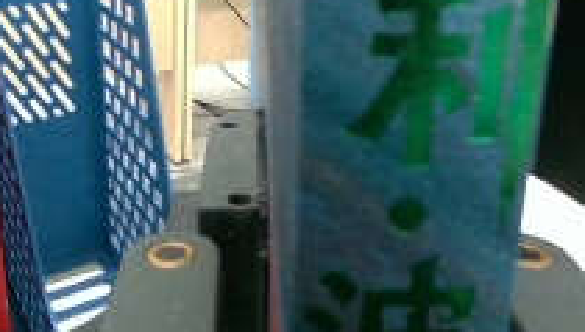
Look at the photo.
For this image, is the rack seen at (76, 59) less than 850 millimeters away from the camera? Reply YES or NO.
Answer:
YES.
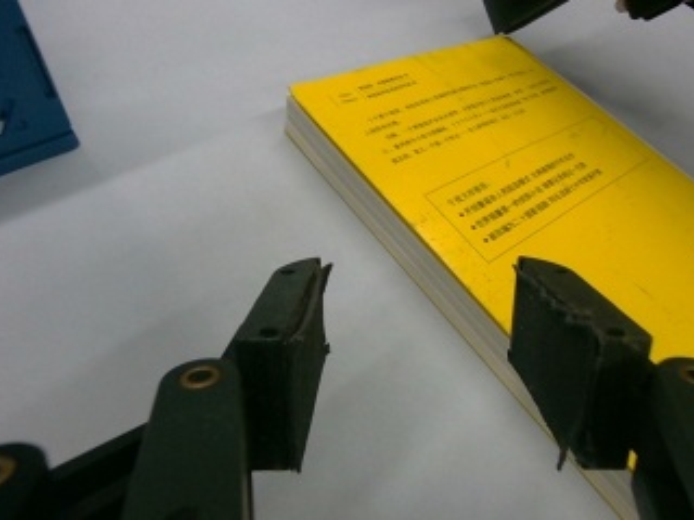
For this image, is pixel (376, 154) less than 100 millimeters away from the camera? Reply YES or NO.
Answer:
NO.
